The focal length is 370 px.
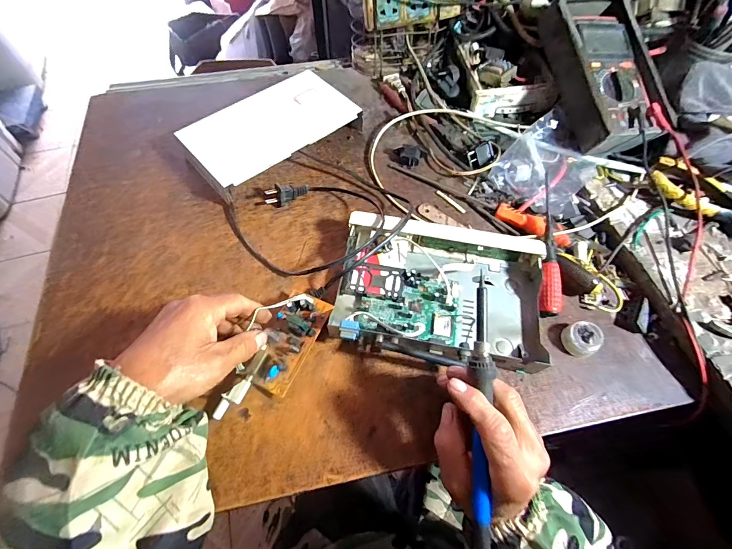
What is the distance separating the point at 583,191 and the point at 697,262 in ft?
0.478

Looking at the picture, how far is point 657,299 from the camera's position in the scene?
401 mm

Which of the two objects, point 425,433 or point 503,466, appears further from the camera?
point 425,433

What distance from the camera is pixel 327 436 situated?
13.43 inches

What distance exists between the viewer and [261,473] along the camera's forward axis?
325 millimetres

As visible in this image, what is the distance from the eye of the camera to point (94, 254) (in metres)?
0.426

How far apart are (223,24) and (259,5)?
36.0 cm

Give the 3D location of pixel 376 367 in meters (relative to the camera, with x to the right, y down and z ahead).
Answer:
(0.011, 0.095, 0.373)

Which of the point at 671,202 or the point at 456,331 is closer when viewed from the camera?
the point at 456,331

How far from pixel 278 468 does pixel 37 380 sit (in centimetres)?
25.4

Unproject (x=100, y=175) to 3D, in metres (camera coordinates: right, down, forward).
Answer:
(-0.355, -0.133, 0.489)

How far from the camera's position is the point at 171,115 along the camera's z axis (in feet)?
1.801

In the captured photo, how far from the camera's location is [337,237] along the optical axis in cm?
45.0

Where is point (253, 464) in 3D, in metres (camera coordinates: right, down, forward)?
(-0.101, 0.171, 0.328)

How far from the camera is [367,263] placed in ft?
1.364

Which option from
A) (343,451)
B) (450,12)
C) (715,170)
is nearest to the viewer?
(343,451)

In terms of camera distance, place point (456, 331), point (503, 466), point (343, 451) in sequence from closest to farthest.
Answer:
point (503, 466) → point (343, 451) → point (456, 331)

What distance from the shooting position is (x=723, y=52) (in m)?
0.512

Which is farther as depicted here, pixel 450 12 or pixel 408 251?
pixel 450 12

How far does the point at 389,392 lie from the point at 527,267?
0.219 m

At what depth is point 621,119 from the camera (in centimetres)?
47.1

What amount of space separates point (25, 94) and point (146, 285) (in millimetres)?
2084

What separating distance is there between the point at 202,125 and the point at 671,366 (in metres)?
0.624
